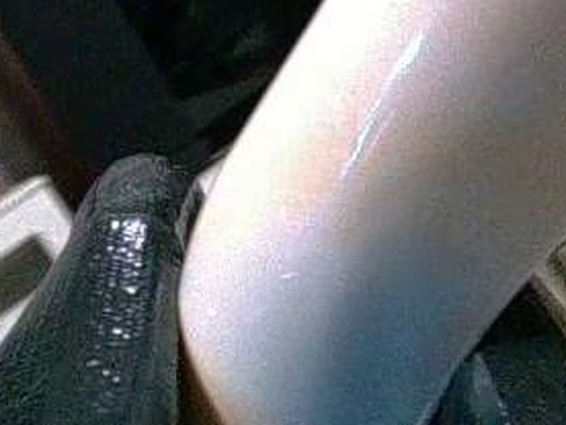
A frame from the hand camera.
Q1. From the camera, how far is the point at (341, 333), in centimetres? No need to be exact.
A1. Roughly 6 cm from the viewpoint.

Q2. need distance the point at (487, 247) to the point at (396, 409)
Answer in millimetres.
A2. Estimated: 14 mm.

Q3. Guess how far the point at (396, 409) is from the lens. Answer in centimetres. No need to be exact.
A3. Estimated at 6 cm.

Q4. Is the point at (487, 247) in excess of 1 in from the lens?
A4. yes

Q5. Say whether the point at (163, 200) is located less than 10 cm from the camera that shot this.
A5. yes

